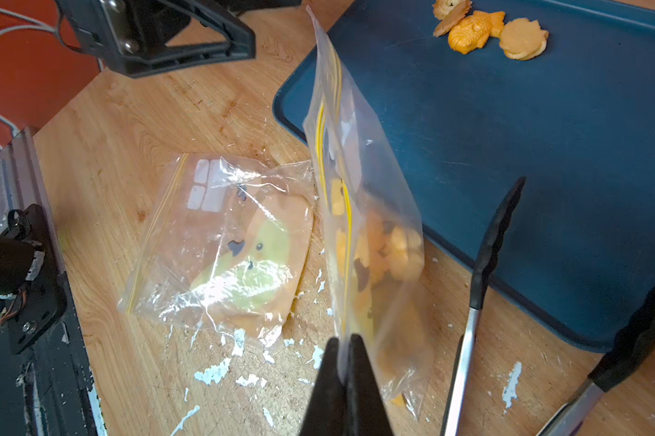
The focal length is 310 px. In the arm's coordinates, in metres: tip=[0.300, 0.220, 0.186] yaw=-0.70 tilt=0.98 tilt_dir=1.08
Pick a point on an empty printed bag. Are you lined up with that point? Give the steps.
Empty printed bag: at (223, 242)
Going straight down, the gripper lands at: (411, 353)
Error right in the picture ≈ -0.192 m
Error up in the picture ≈ 0.098 m
Picture right, in the arm's axes = (cos(yaw), sin(yaw)) = (cos(-0.70), sin(-0.70)) = (0.765, -0.644)
Picture up, in the arm's axes = (-sin(yaw), cos(yaw)) = (0.644, 0.765)
Move = error right × picture right + error up × picture up = -0.192 × (0.765, -0.644) + 0.098 × (0.644, 0.765) = (-0.084, 0.199) m
New position = tip + move = (0.300, 0.220) + (-0.084, 0.199) = (0.216, 0.419) m
Distance to move = √((-0.084)² + 0.199²) = 0.216 m
Lined up (within 0.02 m)? 0.216 ≥ 0.02, so no
